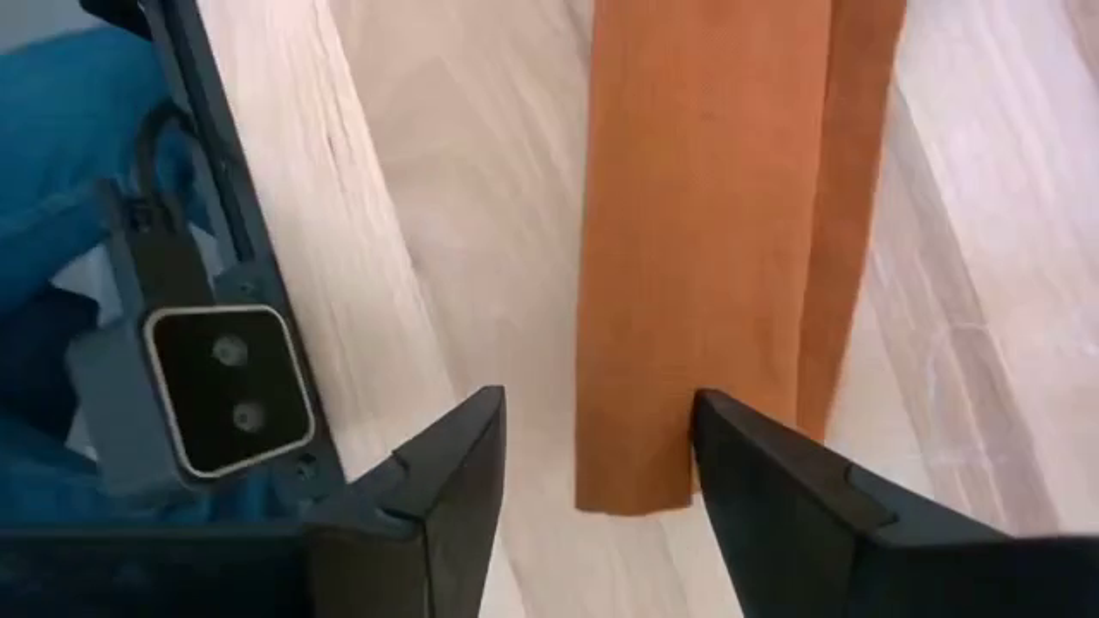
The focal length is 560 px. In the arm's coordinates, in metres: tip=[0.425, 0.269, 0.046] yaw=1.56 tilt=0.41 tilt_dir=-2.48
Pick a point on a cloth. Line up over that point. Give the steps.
Cloth: pixel (742, 83)
Going straight down, the gripper lands at: (610, 400)
Gap right in the picture ≈ 0.026 m
Gap up in the picture ≈ 0.066 m
Picture right, in the arm's axes = (cos(yaw), sin(yaw)) = (cos(1.56), sin(1.56)) = (0.011, 1.000)
Picture up, in the arm's axes = (-sin(yaw), cos(yaw)) = (-1.000, 0.011)
Move = gap right · picture right + gap up · picture up = 0.026 · (0.011, 1.000) + 0.066 · (-1.000, 0.011) = (-0.066, 0.027) m
Goal = tip + move = (0.425, 0.269) + (-0.066, 0.027) = (0.359, 0.296) m
Length of the move = √((-0.066)² + 0.027²) = 0.071 m
Lined up before moving (within 0.02 m)? 0.071 ≥ 0.02, so no
